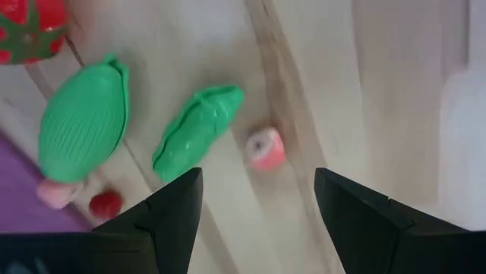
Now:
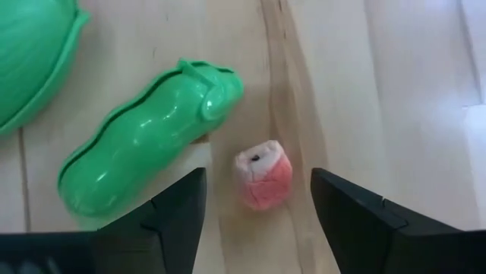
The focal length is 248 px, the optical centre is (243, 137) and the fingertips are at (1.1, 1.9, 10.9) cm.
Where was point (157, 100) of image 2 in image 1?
[189, 125]
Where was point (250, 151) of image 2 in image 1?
[255, 137]
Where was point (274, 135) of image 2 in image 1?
[273, 116]
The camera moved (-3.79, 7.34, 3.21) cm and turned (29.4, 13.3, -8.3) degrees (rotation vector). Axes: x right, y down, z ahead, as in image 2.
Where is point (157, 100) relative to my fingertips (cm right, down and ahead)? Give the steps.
Match in image 1: (189, 125)
Lens distortion: small
Corrected for the turn = (189, 125) rotated by (-29.4, -13.3, 8.3) degrees = (105, 252)
Shift in y = 252 - 100 = 152 px
Pixels from centre = 252 - 137 = 115 px
Depth = (focal length * move down - pixels from centre * move ahead) / shift = (248 * 7.34 - 115 * 3.21) / 152 = (1820.32 - 369.15) / 152 = 1451.17 / 152 = 9.5 cm
Right of the camera = (x - centre x) * depth / focal length = (157 - 243) * 9.5 / 248 = -3.3 cm
Down from the camera = (y - centre y) * depth / focal length = (100 - 137) * 9.5 / 248 = -1.4 cm
From the fingertips = (right, down, depth) - fingertips = (-3.3, -1.4, 9.5) - (1.1, 1.9, 10.9) = (-4.4, -3.3, -1.4) cm
Would closing now pinch that exact spot? no
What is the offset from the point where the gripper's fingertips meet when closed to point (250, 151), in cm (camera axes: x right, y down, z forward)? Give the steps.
Match in image 1: (255, 137)
Lens distortion: small
Corrected for the turn = (255, 137) rotated by (-29.4, -13.3, 8.3) degrees = (182, 276)
Shift in y = 276 - 151 = 125 px
Pixels from centre = 276 - 137 = 139 px
Depth = (focal length * move down - pixels from centre * move ahead) / shift = (248 * 7.34 - 139 * 3.21) / 125 = (1820.32 - 446.19) / 125 = 1374.13 / 125 = 11.0 cm
Right of the camera = (x - centre x) * depth / focal length = (250 - 243) * 11.0 / 248 = 0.3 cm
Down from the camera = (y - centre y) * depth / focal length = (151 - 137) * 11.0 / 248 = 0.6 cm
From the fingertips = (right, down, depth) - fingertips = (0.3, 0.6, 11.0) - (1.1, 1.9, 10.9) = (-0.8, -1.3, 0.1) cm
Would closing now pinch that exact spot? maybe
